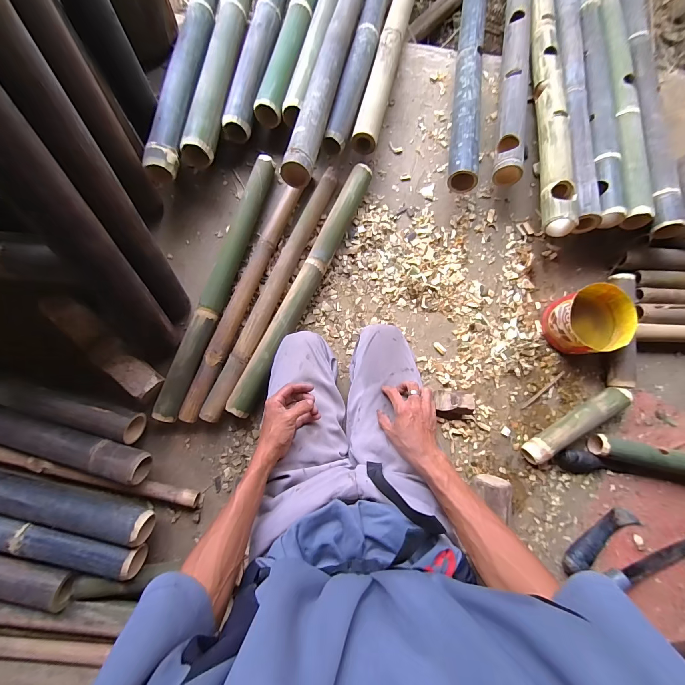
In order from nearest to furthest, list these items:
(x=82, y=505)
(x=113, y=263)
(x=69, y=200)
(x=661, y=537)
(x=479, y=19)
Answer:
(x=69, y=200) → (x=113, y=263) → (x=82, y=505) → (x=661, y=537) → (x=479, y=19)

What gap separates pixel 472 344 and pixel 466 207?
351 millimetres

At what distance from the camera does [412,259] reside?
2.478 feet

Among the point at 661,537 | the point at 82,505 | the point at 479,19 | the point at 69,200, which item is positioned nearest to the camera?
the point at 69,200

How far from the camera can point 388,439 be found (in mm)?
500

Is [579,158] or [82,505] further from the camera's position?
[579,158]

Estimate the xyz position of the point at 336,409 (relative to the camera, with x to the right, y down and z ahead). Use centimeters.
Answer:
(-1.1, 12.8, 58.8)

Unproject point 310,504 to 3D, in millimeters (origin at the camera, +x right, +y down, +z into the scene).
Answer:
(-44, 224, 424)

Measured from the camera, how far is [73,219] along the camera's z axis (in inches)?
15.94

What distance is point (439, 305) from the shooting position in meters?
0.747

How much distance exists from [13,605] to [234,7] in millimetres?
1357

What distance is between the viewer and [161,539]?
2.151 ft

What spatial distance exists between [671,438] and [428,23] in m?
1.375

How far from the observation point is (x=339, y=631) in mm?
238

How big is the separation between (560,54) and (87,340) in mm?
1341

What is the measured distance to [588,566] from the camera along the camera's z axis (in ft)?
2.063

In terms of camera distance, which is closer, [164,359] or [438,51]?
[164,359]

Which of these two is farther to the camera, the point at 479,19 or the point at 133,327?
the point at 479,19

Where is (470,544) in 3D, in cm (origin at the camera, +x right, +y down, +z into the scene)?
(15.7, 24.7, 37.6)

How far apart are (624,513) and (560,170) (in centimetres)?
76.5

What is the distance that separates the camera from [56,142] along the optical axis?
36.8cm

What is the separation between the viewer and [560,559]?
661mm

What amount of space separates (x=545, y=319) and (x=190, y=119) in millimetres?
910
